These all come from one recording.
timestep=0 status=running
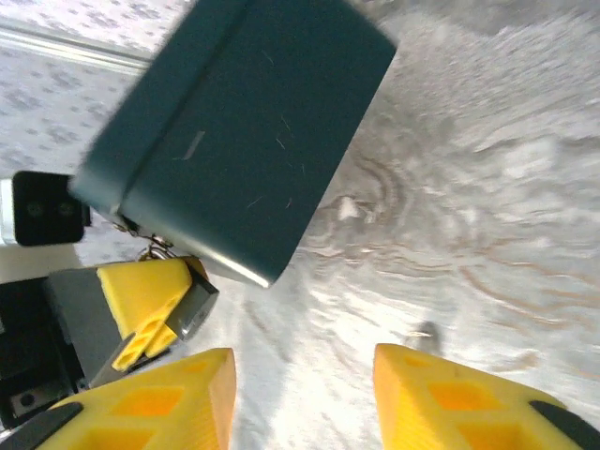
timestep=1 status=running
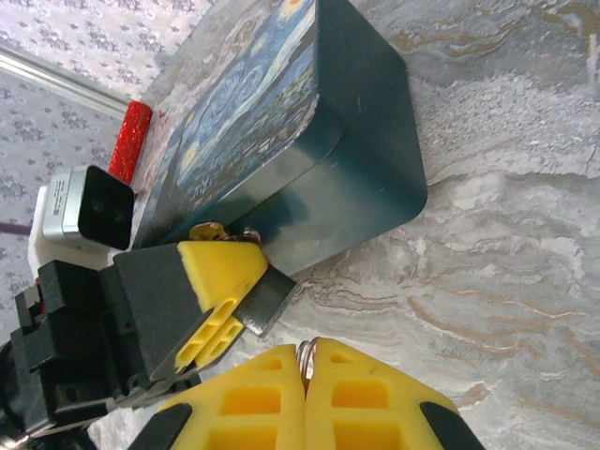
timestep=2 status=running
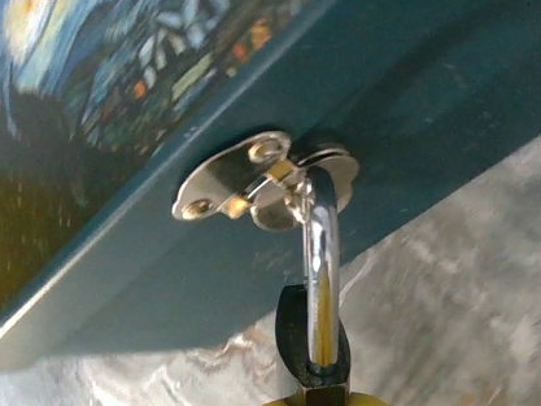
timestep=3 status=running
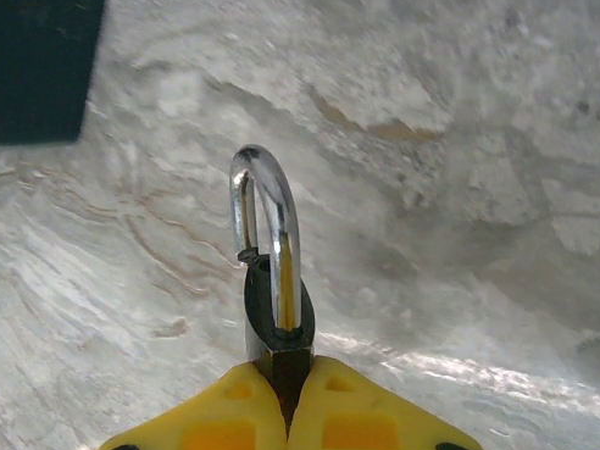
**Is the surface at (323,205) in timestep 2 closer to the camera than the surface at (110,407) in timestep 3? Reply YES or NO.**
YES

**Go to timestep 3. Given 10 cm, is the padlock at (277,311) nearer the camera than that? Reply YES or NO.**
YES

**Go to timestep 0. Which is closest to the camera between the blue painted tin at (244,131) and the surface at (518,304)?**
the blue painted tin at (244,131)

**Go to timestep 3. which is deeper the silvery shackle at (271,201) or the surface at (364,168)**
the surface at (364,168)

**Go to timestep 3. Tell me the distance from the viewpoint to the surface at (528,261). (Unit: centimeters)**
10.4 cm

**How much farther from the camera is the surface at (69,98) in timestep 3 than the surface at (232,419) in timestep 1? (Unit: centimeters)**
12.5 cm

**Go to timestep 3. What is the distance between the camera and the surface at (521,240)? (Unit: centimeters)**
10.4 cm

